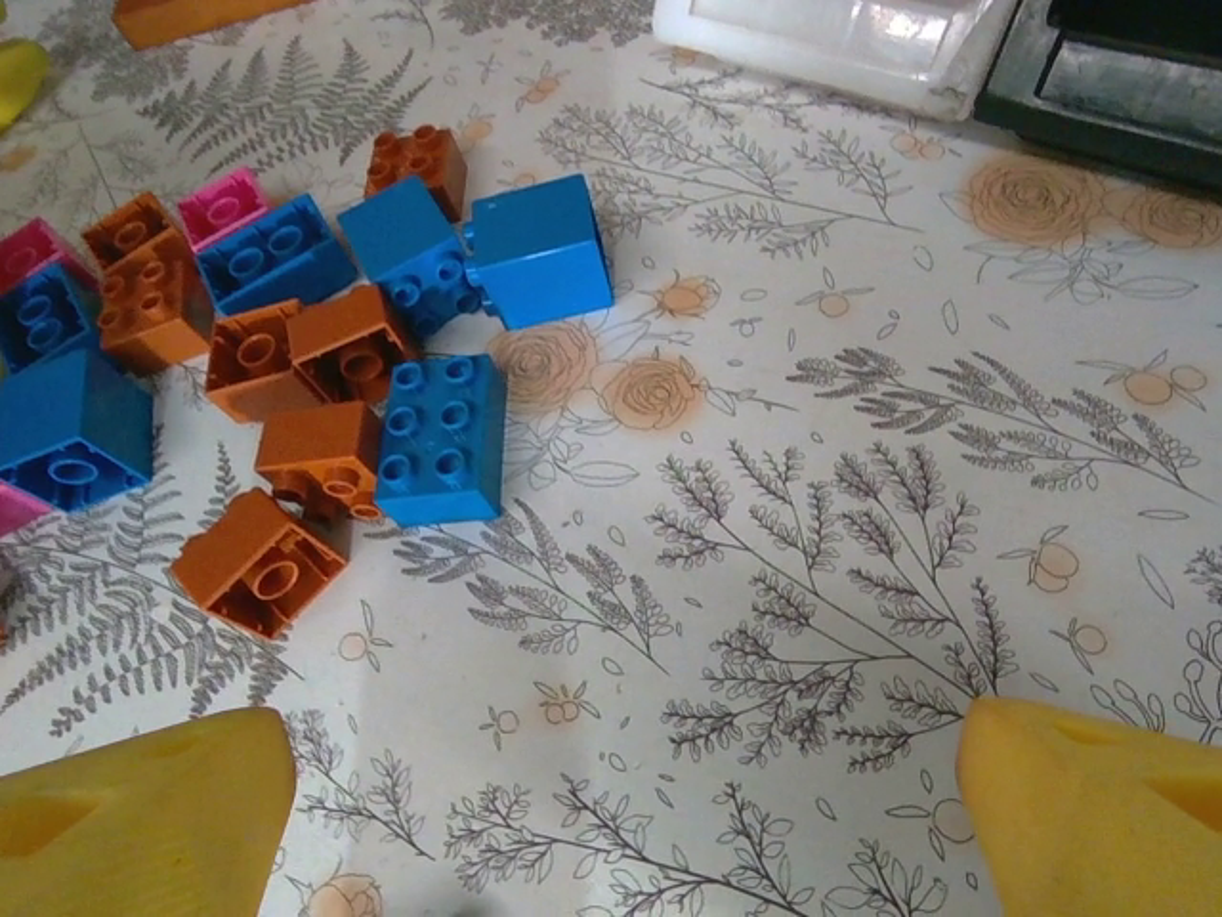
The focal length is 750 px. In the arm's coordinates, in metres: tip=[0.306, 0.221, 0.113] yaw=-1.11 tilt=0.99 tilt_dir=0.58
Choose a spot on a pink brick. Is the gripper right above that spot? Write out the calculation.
Pink brick: at (231, 201)
Going straight down, the gripper lands at: (699, 818)
Error right in the picture: about -0.161 m
Error up in the picture: about 0.217 m
Picture right, in the arm's axes = (cos(yaw), sin(yaw)) = (cos(-1.11), sin(-1.11)) = (0.445, -0.896)
Picture up, in the arm's axes = (-sin(yaw), cos(yaw)) = (0.896, 0.445)
Move = error right * picture right + error up * picture up = -0.161 * (0.445, -0.896) + 0.217 * (0.896, 0.445) = (0.123, 0.241) m
New position = tip + move = (0.306, 0.221) + (0.123, 0.241) = (0.429, 0.462) m
Length of the move = sqrt(0.123^2 + 0.241^2) = 0.271 m
Lined up (within 0.02 m)? 0.271 >= 0.02, so no
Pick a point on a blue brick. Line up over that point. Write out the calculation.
Blue brick: at (443, 434)
Going straight down, the gripper lands at: (699, 818)
Error right in the picture: about -0.065 m
Error up in the picture: about 0.101 m
Picture right, in the arm's axes = (cos(yaw), sin(yaw)) = (cos(-1.11), sin(-1.11)) = (0.445, -0.896)
Picture up, in the arm's axes = (-sin(yaw), cos(yaw)) = (0.896, 0.445)
Move = error right * picture right + error up * picture up = -0.065 * (0.445, -0.896) + 0.101 * (0.896, 0.445) = (0.062, 0.103) m
New position = tip + move = (0.306, 0.221) + (0.062, 0.103) = (0.368, 0.324) m
Length of the move = sqrt(0.062^2 + 0.103^2) = 0.120 m
Lined up already (within 0.02 m)? 0.120 >= 0.02, so no
